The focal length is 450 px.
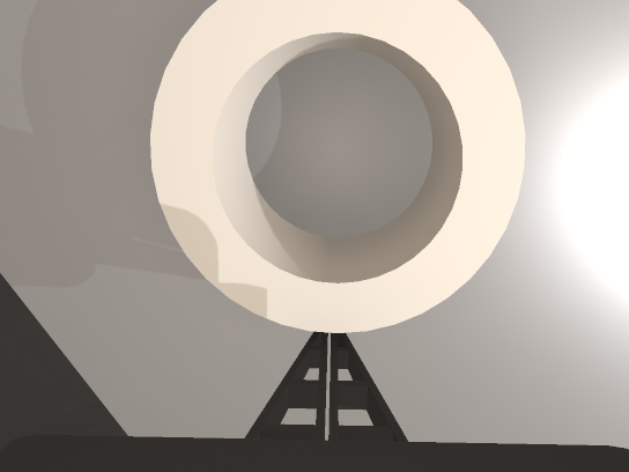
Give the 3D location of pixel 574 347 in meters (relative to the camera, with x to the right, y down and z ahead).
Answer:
(0.121, 0.052, 0.202)

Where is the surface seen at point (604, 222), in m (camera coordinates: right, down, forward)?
(0.123, -0.006, 0.183)

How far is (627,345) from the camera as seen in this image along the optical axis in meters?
0.200

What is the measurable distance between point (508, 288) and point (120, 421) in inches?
7.82

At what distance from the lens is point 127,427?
0.758 ft

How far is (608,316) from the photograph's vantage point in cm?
19.6

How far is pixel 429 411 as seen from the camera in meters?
0.218

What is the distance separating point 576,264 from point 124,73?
203 millimetres

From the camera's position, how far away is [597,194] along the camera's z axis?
180 mm

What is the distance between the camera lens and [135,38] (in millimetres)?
173

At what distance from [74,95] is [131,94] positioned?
0.074 ft

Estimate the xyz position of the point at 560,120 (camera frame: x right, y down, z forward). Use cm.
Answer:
(9.8, -4.6, 17.2)

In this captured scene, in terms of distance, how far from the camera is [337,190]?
0.612ft

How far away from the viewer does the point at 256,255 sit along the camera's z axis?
0.146 metres

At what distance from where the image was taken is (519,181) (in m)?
0.133
